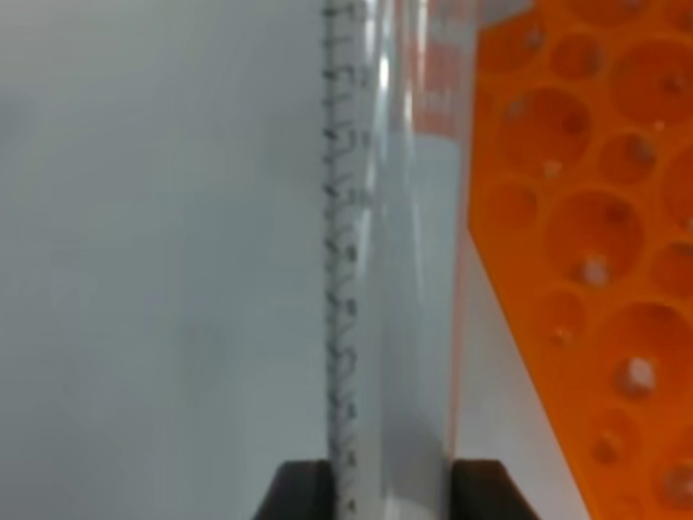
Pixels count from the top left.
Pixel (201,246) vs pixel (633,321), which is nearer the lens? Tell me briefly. Pixel (633,321), by the look of it.
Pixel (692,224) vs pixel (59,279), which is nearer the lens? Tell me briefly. Pixel (692,224), by the look of it.
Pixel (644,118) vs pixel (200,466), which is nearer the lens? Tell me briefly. Pixel (644,118), by the look of it.
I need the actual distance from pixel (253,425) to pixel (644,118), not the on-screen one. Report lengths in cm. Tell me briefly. Around 16.7 cm.
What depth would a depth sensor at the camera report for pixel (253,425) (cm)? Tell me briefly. It's about 34.1 cm away.
